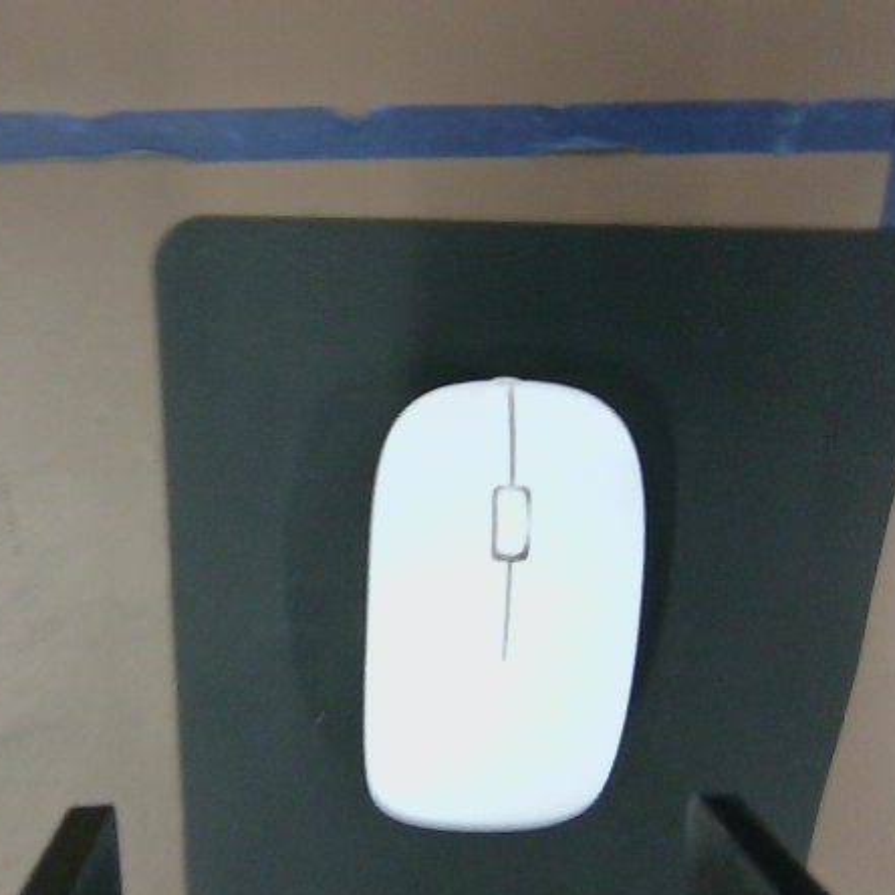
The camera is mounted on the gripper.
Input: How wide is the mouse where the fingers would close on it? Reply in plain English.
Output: I'd put it at 5.8 centimeters.
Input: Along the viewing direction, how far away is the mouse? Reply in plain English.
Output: It's 19.1 centimeters away.
